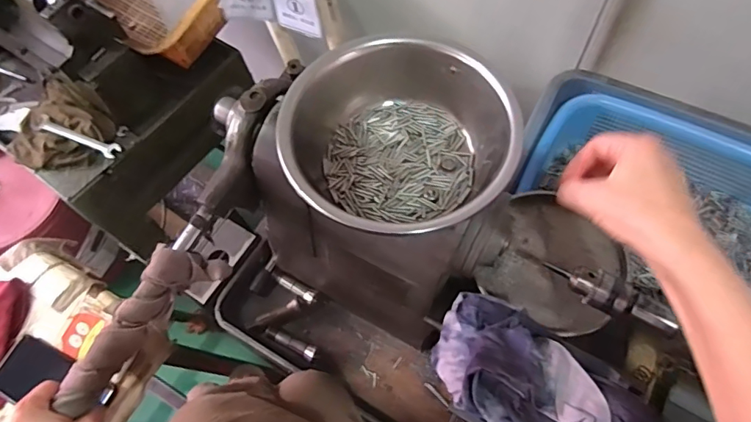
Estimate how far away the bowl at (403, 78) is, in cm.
39.5
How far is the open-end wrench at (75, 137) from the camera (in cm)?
75.6
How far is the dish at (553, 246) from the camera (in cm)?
48.8
